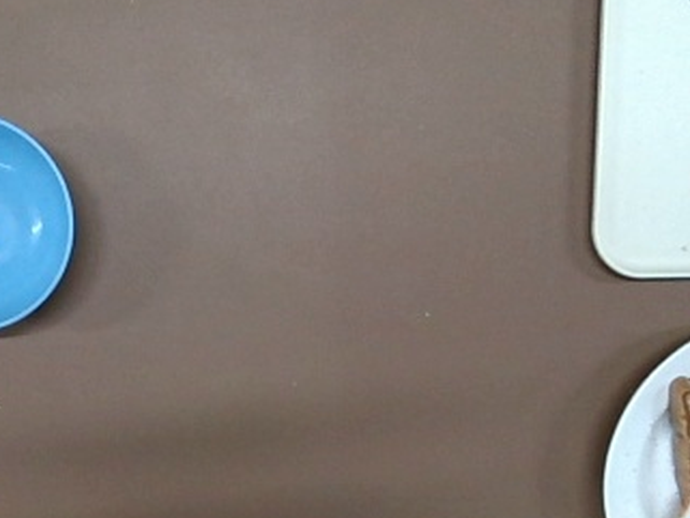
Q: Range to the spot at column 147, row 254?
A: 55.4 centimeters
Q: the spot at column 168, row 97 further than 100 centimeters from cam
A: no
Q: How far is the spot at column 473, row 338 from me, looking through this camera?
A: 58.8 centimeters
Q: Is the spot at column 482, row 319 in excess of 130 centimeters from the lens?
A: no
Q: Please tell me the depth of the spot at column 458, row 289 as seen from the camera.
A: 58.6 centimeters
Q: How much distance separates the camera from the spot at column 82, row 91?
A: 54.7 centimeters
